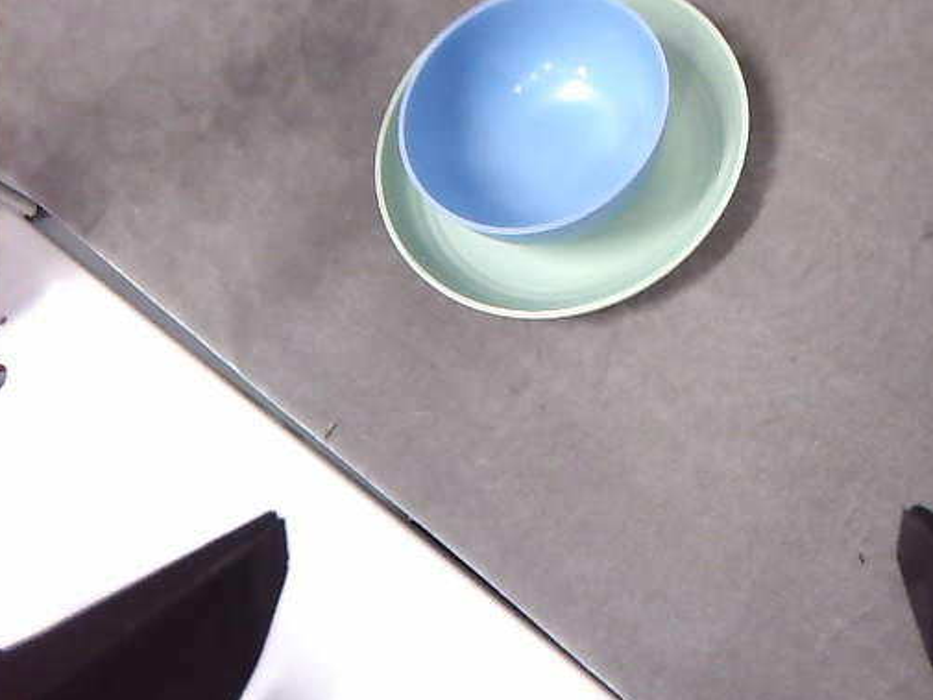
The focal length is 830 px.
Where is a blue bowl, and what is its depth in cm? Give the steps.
Position in the image: (534, 109)
Edge pixels: (434, 41), (635, 175)
Size in pixels = √((635 − 434)² + (175 − 41)²) = 242 px
Actual size ≈ 12.1 cm
Depth = focal length × actual size / size in pixels = 830 × 12.1 / 242 = 41.5 cm
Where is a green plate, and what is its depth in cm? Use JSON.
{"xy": [701, 133], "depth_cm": 43.2}
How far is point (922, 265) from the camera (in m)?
0.394
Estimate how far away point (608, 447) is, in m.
0.400
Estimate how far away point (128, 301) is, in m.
0.492
